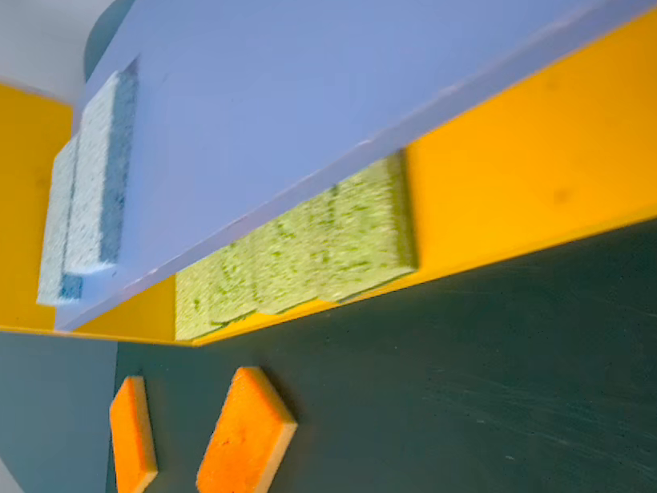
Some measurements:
Now determine: the spot at column 333, row 357 or the spot at column 192, row 200, which is farther from the camera?

spot at column 333, row 357

How far is the spot at column 314, row 206 from where the picture was taken? Measure in centimetres. Number only.

36.4

Where along the depth axis is the spot at column 13, row 286, counting from the camera? Measure in centimetres. Number only.

42.5

What's the camera depth reading for the spot at column 110, row 33? Measure in centimetres. Number only.

58.2

How far does the spot at column 587, row 234 lie from the point of view of this shot? Measure in centimetres. Number only.

25.7

How far does the camera sit from the spot at column 434, row 218? Measure in centimetres. Number only.

31.1

Measure the straight-line distance from the spot at column 110, row 33 to the spot at column 192, row 200. Measure in centimetres. Number only.

41.7

Taking depth into account, what's the distance between the spot at column 314, row 206 and the spot at column 434, row 218? Measure in centimetres. Number only.

8.8

